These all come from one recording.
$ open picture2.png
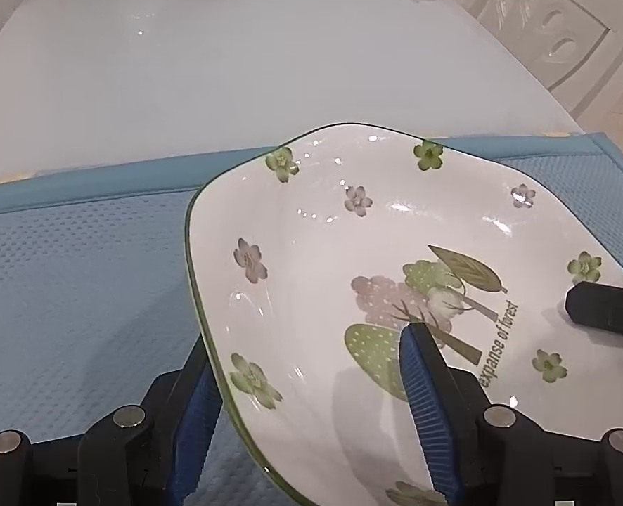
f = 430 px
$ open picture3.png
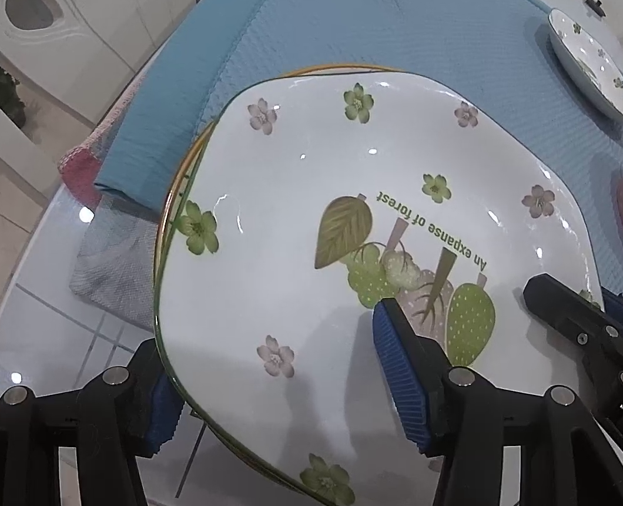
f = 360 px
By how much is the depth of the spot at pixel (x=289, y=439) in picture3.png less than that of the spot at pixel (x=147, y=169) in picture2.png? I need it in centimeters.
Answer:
19.9 centimeters
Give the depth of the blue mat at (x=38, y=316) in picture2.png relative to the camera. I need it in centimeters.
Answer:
~22.5 centimeters
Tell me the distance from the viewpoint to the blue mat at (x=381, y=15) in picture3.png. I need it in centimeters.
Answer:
~22.8 centimeters
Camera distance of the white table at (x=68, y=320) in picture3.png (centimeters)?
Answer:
~13.3 centimeters
